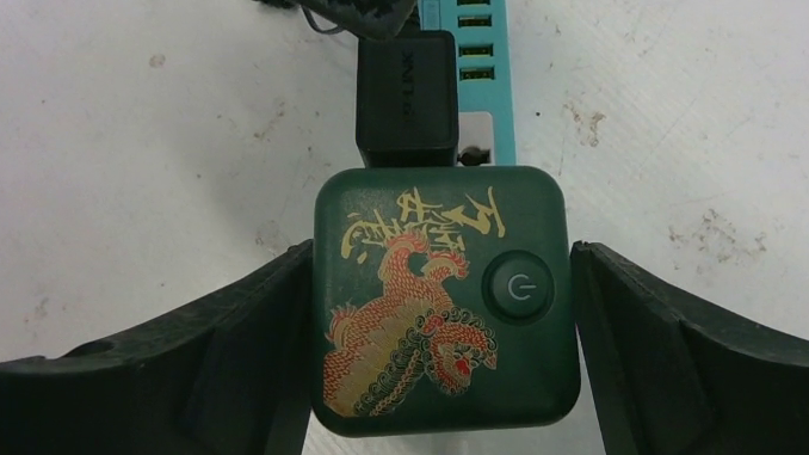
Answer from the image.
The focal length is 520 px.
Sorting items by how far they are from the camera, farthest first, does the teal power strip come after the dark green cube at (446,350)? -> No.
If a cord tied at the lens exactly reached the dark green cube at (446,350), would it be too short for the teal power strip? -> Yes.
